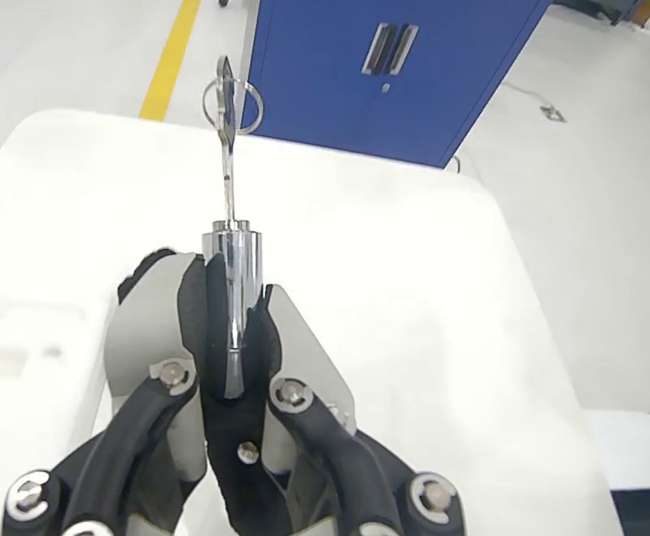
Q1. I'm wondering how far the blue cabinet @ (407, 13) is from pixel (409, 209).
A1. 0.654 m.

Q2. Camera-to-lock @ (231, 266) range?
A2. 0.109 m.

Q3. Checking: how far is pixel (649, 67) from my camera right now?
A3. 3.403 m.

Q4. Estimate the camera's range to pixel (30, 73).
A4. 1.409 m.

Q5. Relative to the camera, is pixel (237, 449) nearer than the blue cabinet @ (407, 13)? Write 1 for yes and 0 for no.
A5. 1

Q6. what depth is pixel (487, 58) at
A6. 1.031 m.

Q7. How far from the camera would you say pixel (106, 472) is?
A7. 0.061 m.

